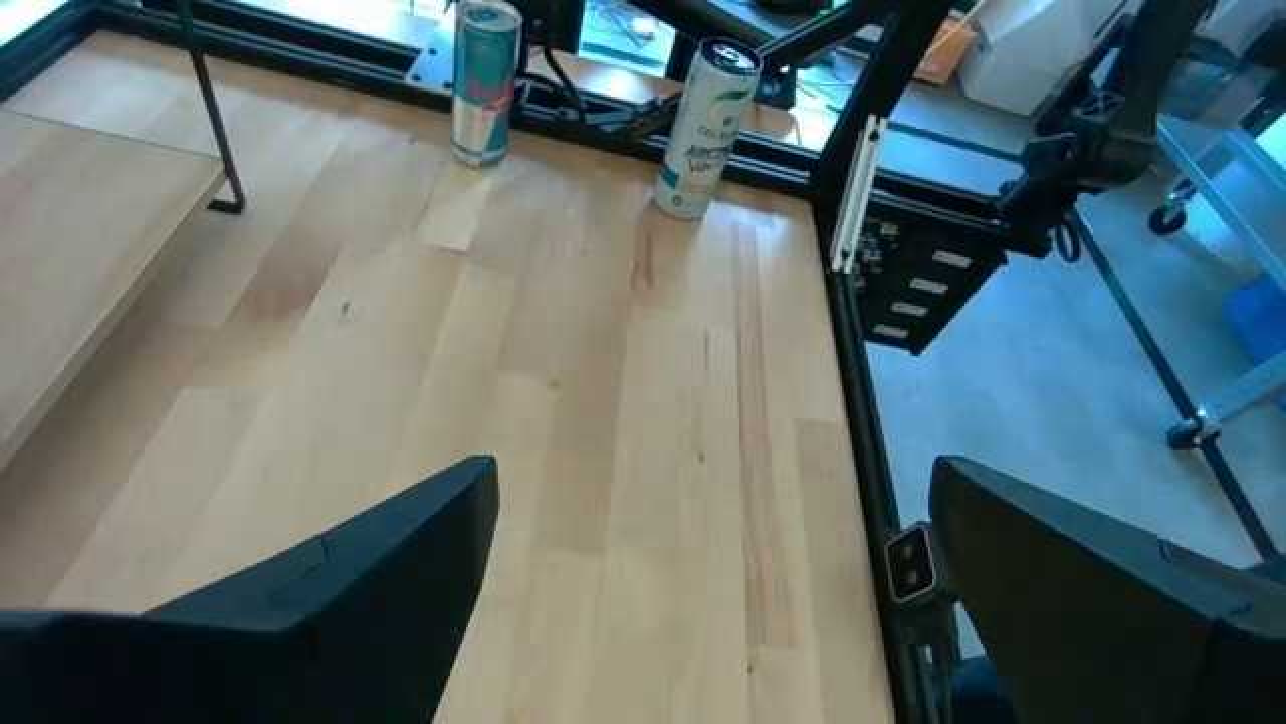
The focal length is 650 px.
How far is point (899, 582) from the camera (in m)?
0.43
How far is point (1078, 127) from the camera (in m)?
0.65
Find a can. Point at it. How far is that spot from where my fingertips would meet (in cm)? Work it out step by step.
Where the fingertips would meet: pixel (709, 482), depth: about 11.0 cm
Can: pixel (726, 69), depth: about 52.3 cm
Forward = object depth - fingertip depth = 52.3 - 11.0 = 41.3 cm
Right of the fingertips: about 5.2 cm
Down from the fingertips: about -26.0 cm
Straight-line distance = sqrt(forward^2 + right^2 + down^2) = sqrt(41.3^2 + 5.2^2 + (-26.0)^2) = 49.1 cm
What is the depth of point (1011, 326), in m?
2.05
